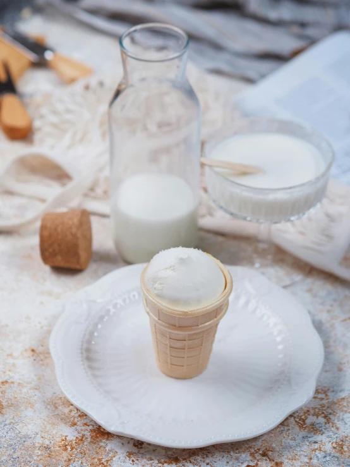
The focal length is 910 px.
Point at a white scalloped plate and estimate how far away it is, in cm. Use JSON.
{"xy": [207, 400], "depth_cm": 62.0}
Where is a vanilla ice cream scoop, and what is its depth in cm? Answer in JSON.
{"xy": [184, 278], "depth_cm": 58.1}
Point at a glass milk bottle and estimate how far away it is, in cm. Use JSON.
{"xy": [155, 145], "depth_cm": 77.8}
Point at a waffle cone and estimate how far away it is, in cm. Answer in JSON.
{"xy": [185, 331], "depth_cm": 59.2}
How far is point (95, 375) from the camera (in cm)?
63.8
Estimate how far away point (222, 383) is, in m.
0.634
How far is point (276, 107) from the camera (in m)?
0.936
